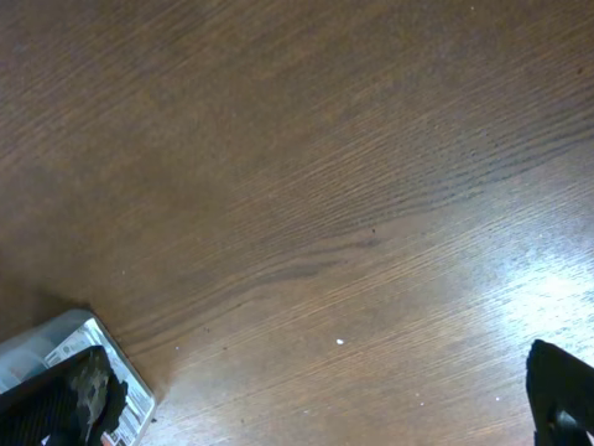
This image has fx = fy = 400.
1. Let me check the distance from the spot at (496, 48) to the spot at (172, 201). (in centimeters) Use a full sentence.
The real-world distance between the spot at (496, 48) and the spot at (172, 201) is approximately 23.6 centimetres.
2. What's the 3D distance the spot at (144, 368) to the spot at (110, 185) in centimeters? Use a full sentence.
Measured point to point, the spot at (144, 368) and the spot at (110, 185) are 15.5 centimetres apart.
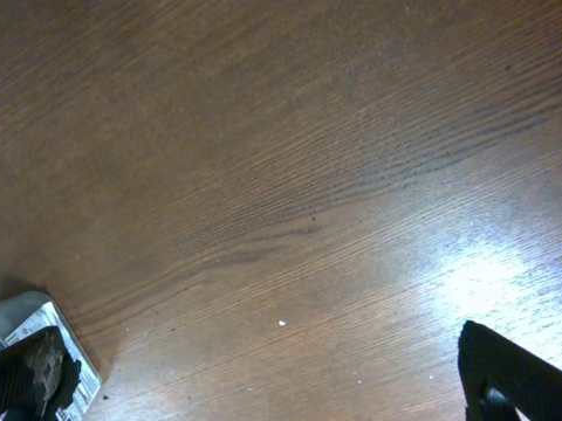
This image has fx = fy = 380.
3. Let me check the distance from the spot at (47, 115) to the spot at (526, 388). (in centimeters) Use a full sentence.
The real-world distance between the spot at (47, 115) and the spot at (526, 388) is approximately 30.7 centimetres.
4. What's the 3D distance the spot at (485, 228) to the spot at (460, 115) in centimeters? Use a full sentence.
Measured point to point, the spot at (485, 228) and the spot at (460, 115) are 8.5 centimetres apart.
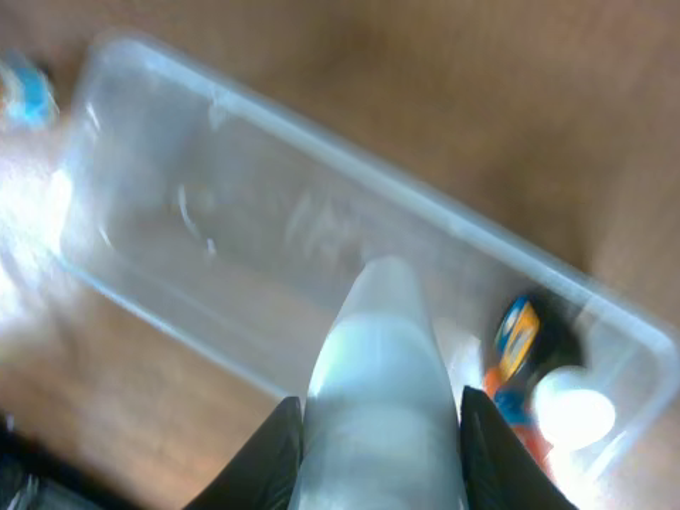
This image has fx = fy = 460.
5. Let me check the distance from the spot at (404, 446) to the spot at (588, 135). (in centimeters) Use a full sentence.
The real-world distance between the spot at (404, 446) and the spot at (588, 135) is approximately 26.6 centimetres.
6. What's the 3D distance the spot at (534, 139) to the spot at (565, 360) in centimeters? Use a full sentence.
Measured point to point, the spot at (534, 139) and the spot at (565, 360) are 13.8 centimetres apart.
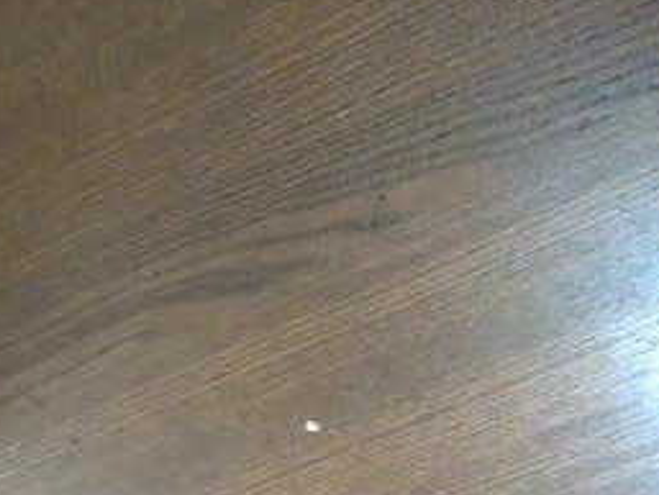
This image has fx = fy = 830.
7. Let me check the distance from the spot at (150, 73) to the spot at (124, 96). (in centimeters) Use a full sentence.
The real-world distance between the spot at (150, 73) and the spot at (124, 96) is approximately 1.2 centimetres.
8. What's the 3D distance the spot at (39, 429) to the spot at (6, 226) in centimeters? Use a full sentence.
Measured point to point, the spot at (39, 429) and the spot at (6, 226) are 8.3 centimetres apart.
